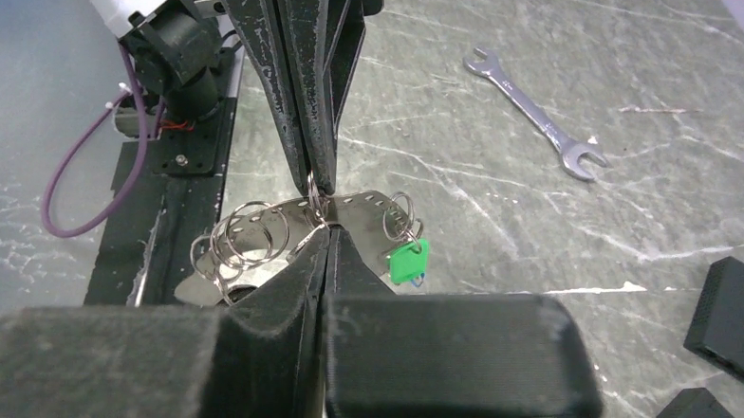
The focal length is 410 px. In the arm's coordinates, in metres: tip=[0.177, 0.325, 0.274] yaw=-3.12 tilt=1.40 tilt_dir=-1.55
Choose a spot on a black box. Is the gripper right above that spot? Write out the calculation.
Black box: at (715, 339)
Spot straight below the gripper: (345, 354)
Error right in the picture ≈ 0.323 m
Error up in the picture ≈ 0.008 m
Picture right, in the arm's axes = (cos(yaw), sin(yaw)) = (cos(-3.12), sin(-3.12)) = (-1.000, -0.022)
Picture up, in the arm's axes = (-sin(yaw), cos(yaw)) = (0.022, -1.000)
Move = error right × picture right + error up × picture up = 0.323 × (-1.000, -0.022) + 0.008 × (0.022, -1.000) = (-0.323, -0.015) m
Goal = tip + move = (0.177, 0.325) + (-0.323, -0.015) = (-0.146, 0.310) m
Distance to move = √((-0.323)² + (-0.015)²) = 0.323 m
Lined up (within 0.02 m)? 0.323 ≥ 0.02, so no
